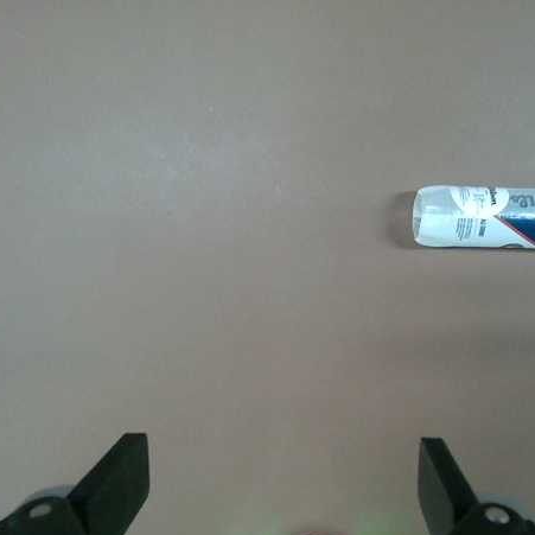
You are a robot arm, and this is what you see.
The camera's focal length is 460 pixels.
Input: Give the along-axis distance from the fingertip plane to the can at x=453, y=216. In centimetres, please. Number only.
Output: 38.9
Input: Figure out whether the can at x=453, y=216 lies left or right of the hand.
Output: right
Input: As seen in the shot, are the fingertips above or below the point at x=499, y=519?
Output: above
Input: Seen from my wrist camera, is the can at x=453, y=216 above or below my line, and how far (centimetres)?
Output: up 11.5
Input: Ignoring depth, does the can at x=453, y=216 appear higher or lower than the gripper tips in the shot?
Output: higher
